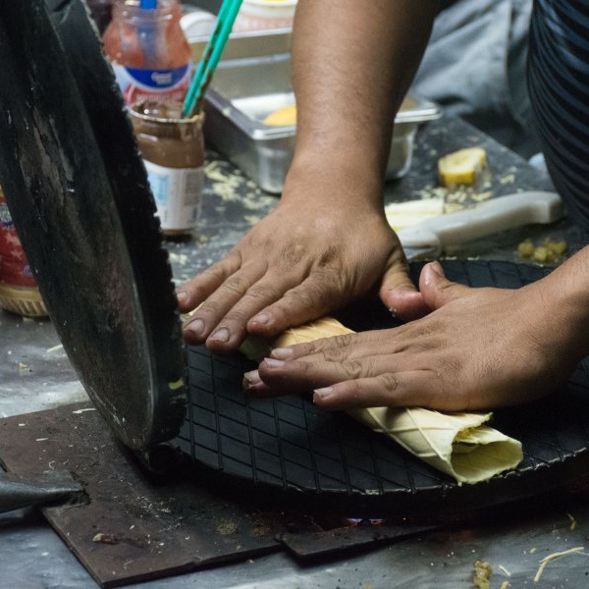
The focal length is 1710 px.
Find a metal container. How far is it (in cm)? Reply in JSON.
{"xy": [269, 93], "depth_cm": 149.8}
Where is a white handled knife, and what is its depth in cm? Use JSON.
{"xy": [478, 223], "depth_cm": 129.8}
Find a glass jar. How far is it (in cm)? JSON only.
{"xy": [172, 161], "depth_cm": 126.4}
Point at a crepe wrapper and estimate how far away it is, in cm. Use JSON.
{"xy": [420, 425], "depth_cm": 95.2}
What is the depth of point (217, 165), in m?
1.422
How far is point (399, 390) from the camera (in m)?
0.958
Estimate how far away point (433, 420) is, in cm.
95.4
